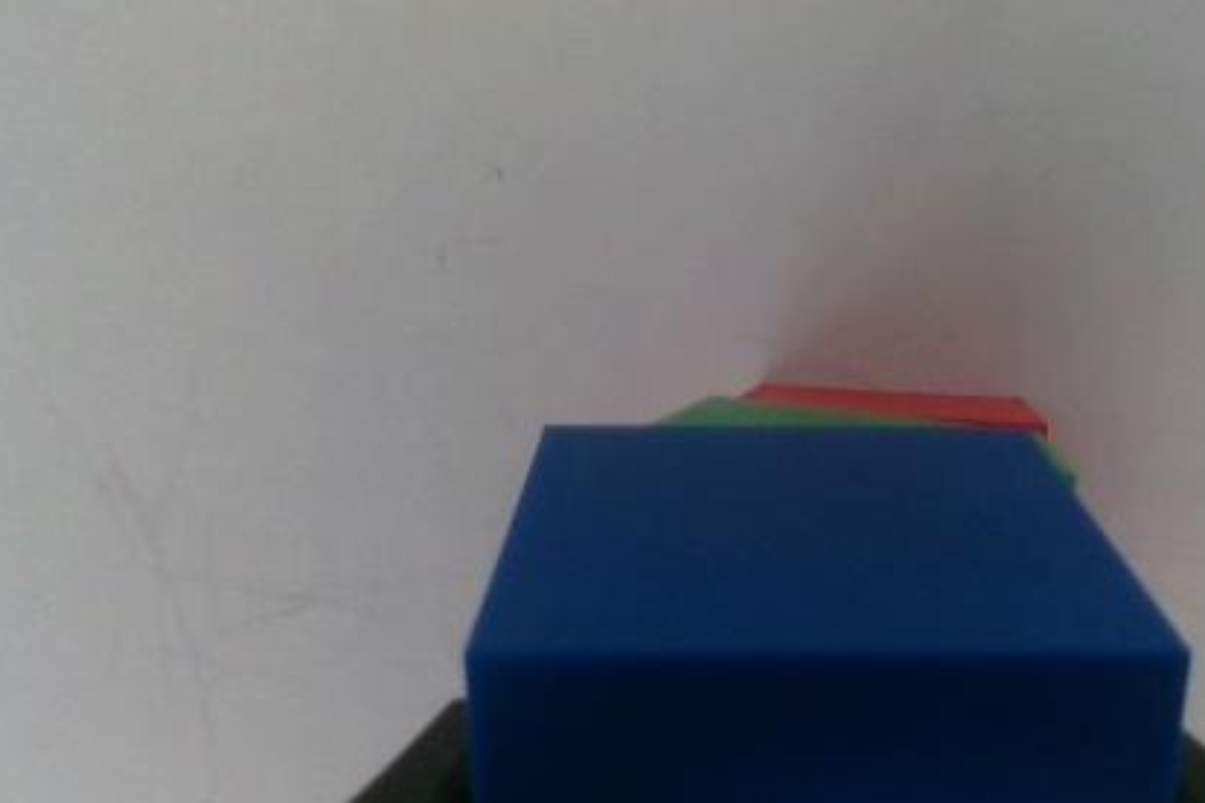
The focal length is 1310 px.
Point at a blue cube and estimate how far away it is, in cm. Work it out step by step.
Position in the image: (830, 656)
Edge pixels: (470, 702), (1183, 702)
Apparent span = 1183 - 470 = 713 px
Actual span: about 5.4 cm
Depth = focal length * actual span / apparent span = 1310 * 5.4 / 713 = 9.9 cm
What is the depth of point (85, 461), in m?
0.251
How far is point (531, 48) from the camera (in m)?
0.238
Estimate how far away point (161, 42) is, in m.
0.242
